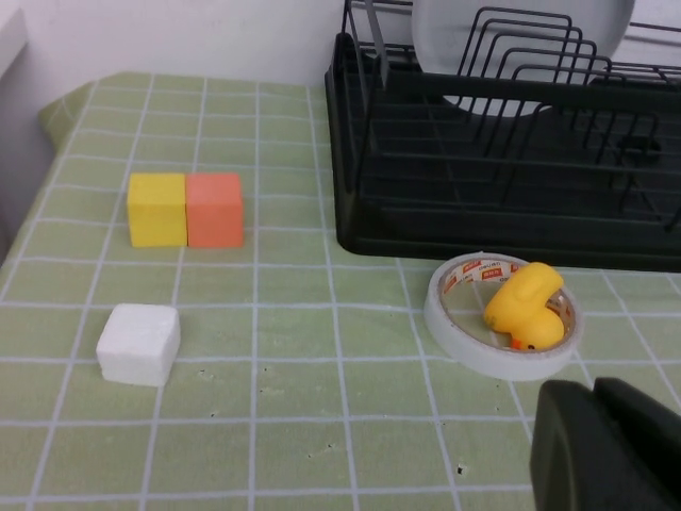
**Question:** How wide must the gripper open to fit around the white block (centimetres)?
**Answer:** 4.4 cm

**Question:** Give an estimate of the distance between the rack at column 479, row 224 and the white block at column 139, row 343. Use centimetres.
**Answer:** 25.1 cm

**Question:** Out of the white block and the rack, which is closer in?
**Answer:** The white block

